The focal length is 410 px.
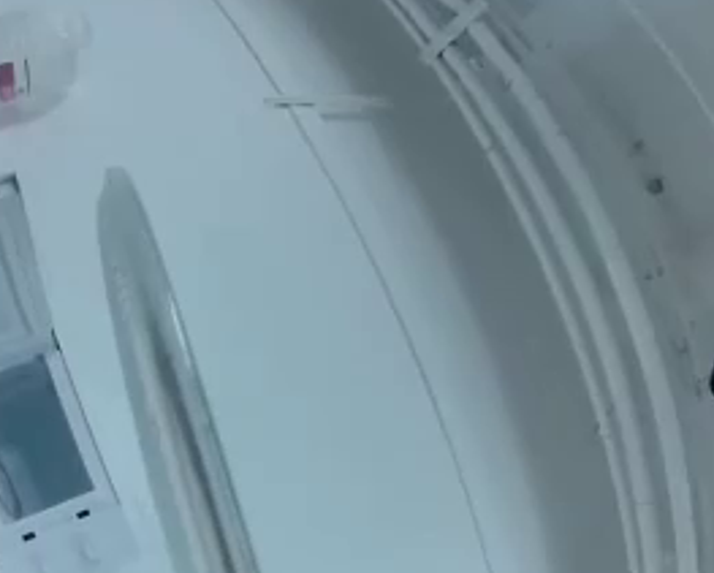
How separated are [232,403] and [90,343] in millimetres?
432

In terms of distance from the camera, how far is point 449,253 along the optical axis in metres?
1.961

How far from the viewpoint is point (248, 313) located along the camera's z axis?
1.248 m

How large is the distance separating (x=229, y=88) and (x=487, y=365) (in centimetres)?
155.0

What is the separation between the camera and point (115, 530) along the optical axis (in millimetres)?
510

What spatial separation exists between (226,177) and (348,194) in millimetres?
508

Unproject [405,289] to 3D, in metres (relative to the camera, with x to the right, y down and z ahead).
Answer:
(0.189, 0.009, 1.699)

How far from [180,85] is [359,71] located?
1011 millimetres

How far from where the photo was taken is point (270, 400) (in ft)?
3.810

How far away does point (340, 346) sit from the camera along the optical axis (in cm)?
139.7

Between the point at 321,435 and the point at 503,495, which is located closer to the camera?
the point at 321,435

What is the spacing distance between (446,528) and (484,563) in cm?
27.0

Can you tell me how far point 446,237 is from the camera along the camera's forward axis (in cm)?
200.3

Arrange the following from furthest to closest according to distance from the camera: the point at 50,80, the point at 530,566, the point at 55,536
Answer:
1. the point at 530,566
2. the point at 50,80
3. the point at 55,536

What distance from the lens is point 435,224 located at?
6.554 ft

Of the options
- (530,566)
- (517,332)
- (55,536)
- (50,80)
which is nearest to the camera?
(55,536)

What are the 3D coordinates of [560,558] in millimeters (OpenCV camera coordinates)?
(1061, 1174, 1690)

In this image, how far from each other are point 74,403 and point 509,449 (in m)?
1.680

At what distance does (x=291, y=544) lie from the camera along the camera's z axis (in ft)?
3.265

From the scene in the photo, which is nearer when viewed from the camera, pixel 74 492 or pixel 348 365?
pixel 74 492

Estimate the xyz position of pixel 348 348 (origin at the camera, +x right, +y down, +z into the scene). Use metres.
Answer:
(-0.023, 0.206, 1.412)

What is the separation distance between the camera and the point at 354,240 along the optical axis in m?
1.649
